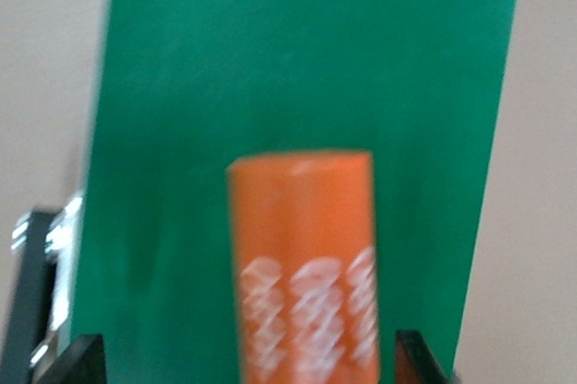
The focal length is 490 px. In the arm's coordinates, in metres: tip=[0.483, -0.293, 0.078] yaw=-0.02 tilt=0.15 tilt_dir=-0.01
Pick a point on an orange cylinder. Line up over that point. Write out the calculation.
Orange cylinder: pixel (301, 205)
Where the gripper would land: (253, 343)
Error right in the picture ≈ 0.012 m
Error up in the picture ≈ 0.050 m
Picture right, in the arm's axes = (cos(yaw), sin(yaw)) = (cos(-0.02), sin(-0.02)) = (1.000, -0.020)
Picture up, in the arm's axes = (-sin(yaw), cos(yaw)) = (0.020, 1.000)
Move = error right × picture right + error up × picture up = 0.012 × (1.000, -0.020) + 0.050 × (0.020, 1.000) = (0.013, 0.050) m
Target = tip + move = (0.483, -0.293) + (0.013, 0.050) = (0.496, -0.243) m
Distance to move = √(0.013² + 0.050²) = 0.052 m
Lined up before moving (within 0.02 m)? 0.052 ≥ 0.02, so no
